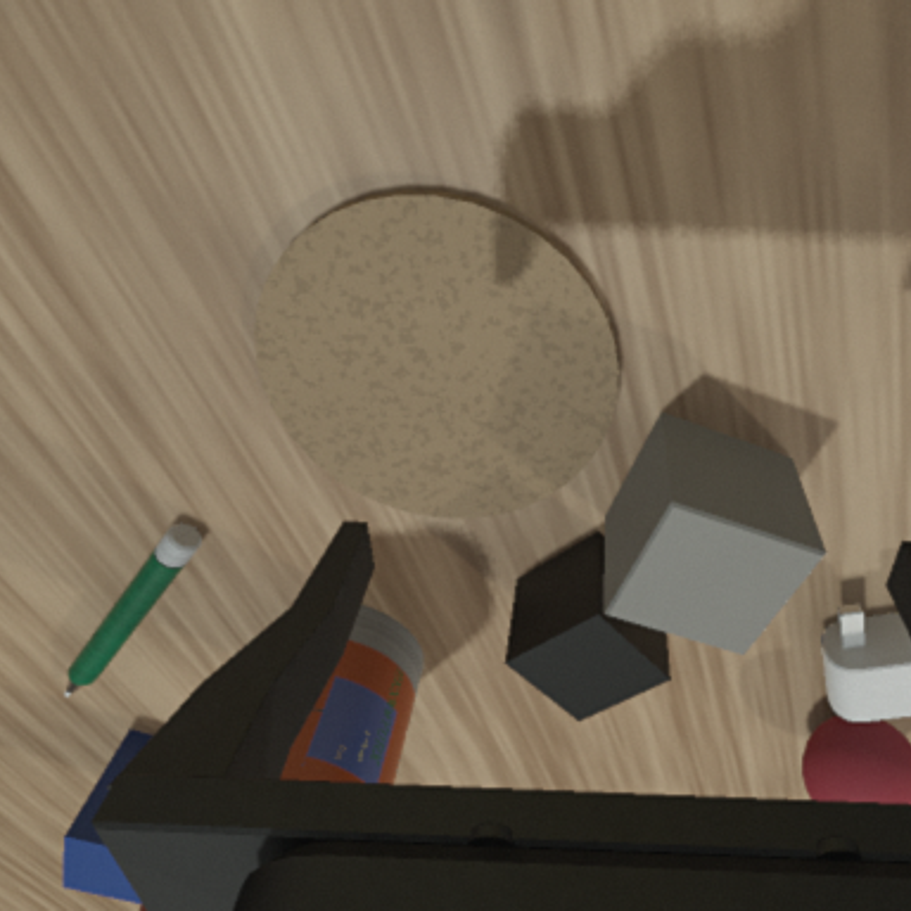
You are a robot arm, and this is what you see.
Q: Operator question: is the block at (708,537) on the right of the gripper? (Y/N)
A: Y
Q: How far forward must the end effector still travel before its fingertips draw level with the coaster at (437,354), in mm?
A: 73 millimetres
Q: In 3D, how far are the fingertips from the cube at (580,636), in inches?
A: 3.2 inches
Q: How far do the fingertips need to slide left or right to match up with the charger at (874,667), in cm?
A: right by 8.1 centimetres
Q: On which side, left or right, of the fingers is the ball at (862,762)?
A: right
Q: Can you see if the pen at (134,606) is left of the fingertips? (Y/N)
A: Y
